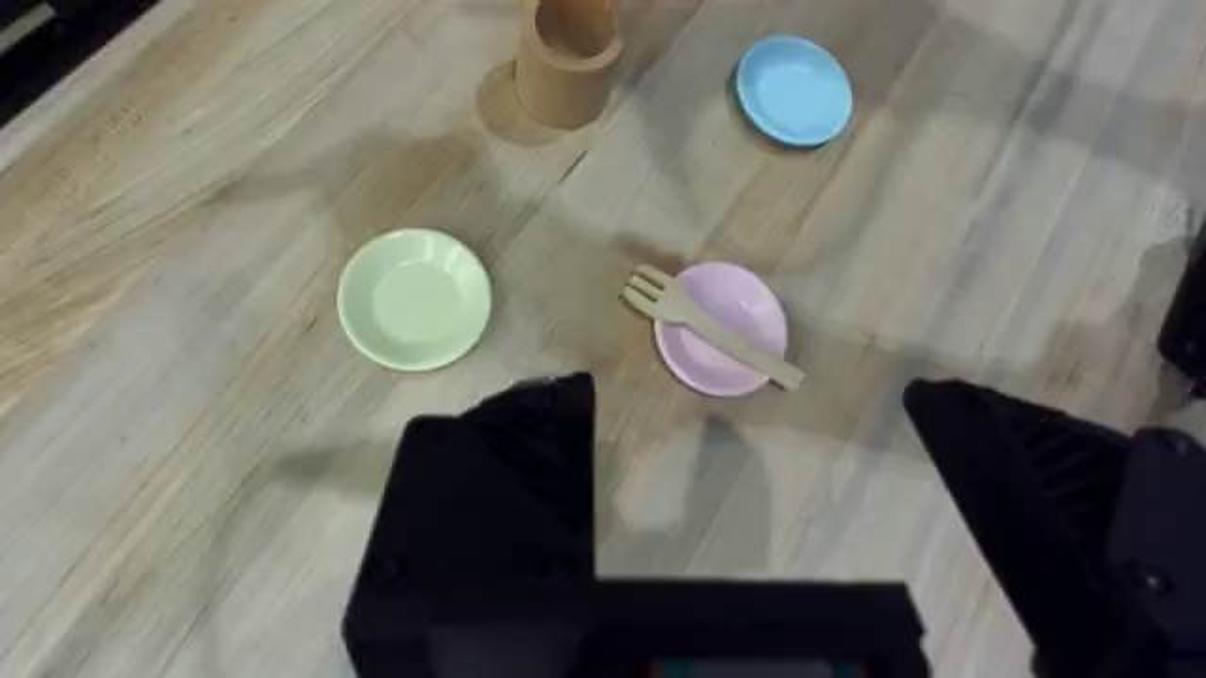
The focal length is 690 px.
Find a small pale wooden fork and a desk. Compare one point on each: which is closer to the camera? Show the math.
Small pale wooden fork: pixel (707, 328), depth ≈ 38.5 cm
Desk: pixel (191, 473), depth ≈ 33.6 cm
Compare the depths: 33.6 < 38.5
Closer: desk
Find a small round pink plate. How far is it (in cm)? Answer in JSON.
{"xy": [735, 298], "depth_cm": 40.3}
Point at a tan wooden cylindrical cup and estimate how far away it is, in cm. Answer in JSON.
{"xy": [568, 66], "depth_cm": 36.1}
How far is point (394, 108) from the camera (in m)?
0.401
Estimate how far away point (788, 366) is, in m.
0.387
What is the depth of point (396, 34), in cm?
41.3
